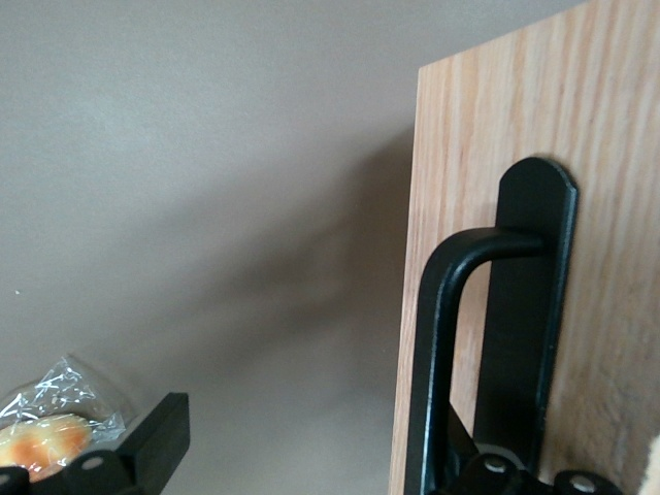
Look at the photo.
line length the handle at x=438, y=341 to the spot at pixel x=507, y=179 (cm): 6
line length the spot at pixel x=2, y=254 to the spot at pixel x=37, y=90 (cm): 12
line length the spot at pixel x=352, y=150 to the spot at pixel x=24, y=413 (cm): 33
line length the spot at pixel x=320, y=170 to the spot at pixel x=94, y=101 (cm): 17
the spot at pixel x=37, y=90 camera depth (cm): 27
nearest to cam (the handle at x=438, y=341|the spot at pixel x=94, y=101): handle at x=438, y=341
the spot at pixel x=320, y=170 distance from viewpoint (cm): 34
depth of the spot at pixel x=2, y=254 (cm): 28
